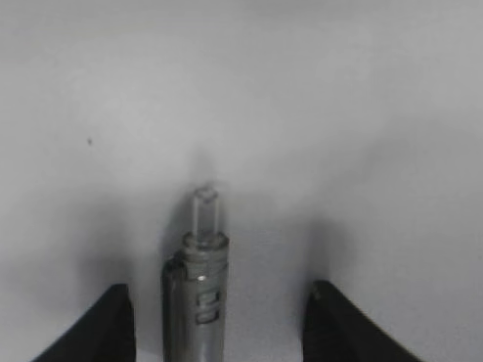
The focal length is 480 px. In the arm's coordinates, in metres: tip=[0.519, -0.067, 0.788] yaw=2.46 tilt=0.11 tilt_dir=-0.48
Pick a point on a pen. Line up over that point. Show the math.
Pen: at (200, 342)
Going straight down, the gripper lands at: (216, 296)
Offset right in the image ≈ -0.003 m
Offset up in the image ≈ -0.006 m
Image right, in the arm's axes = (cos(yaw), sin(yaw)) = (cos(2.46), sin(2.46)) = (-0.777, 0.630)
Image up, in the arm's axes = (-sin(yaw), cos(yaw)) = (-0.630, -0.777)
Move = offset right * image right + offset up * image up = -0.003 * (-0.777, 0.630) + (-0.006) * (-0.630, -0.777) = (0.006, 0.003) m
Goal = tip + move = (0.519, -0.067) + (0.006, 0.003) = (0.525, -0.064) m
Length of the move = sqrt(0.006^2 + 0.003^2) = 0.007 m
Lined up before moving (within 0.02 m)? 0.007 < 0.02, so yes
